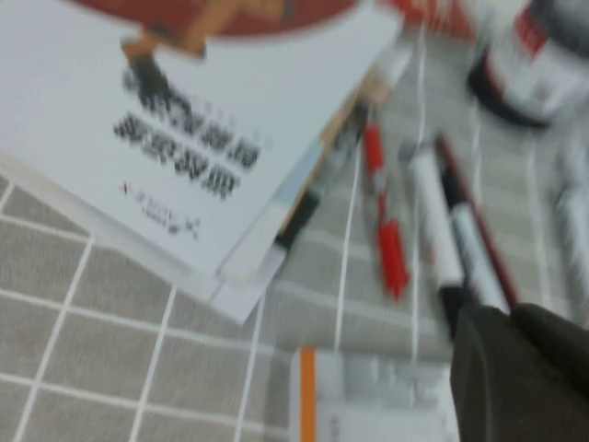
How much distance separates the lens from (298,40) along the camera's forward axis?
407 millimetres

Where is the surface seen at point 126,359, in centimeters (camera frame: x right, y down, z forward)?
(-8.0, 6.5, 27.6)

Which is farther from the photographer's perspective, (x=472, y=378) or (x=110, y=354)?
(x=110, y=354)

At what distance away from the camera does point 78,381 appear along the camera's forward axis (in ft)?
0.870

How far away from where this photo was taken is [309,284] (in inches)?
12.77

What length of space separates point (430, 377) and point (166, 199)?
0.173 meters

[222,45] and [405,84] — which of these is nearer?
[222,45]

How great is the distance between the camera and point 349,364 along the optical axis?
11.63 inches

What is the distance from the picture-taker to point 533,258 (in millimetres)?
387

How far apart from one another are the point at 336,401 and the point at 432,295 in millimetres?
101

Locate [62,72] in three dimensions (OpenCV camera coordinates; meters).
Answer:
(-0.134, -0.093, 0.334)

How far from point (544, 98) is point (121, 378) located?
1.173 ft

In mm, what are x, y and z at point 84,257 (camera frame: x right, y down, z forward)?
(-107, 15, 294)

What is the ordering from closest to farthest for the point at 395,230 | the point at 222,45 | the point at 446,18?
the point at 395,230 → the point at 222,45 → the point at 446,18

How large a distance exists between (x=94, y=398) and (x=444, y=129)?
309 mm

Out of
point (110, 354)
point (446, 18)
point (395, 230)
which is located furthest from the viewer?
point (446, 18)

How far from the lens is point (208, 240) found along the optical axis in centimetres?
29.8

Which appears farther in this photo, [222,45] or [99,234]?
[222,45]

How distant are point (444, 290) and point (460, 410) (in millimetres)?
237

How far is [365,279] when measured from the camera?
0.337m

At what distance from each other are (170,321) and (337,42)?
246 mm

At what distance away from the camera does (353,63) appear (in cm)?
41.1

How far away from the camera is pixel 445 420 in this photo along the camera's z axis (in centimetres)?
29.7
